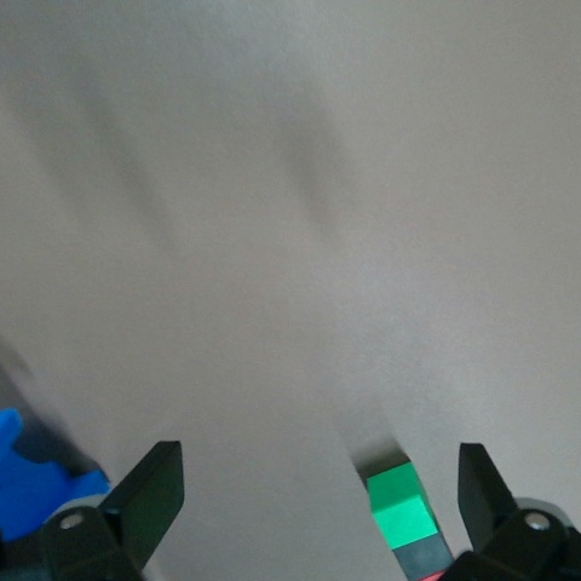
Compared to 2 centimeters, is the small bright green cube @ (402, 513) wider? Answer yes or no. yes
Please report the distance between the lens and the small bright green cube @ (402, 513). about 29.9 centimeters
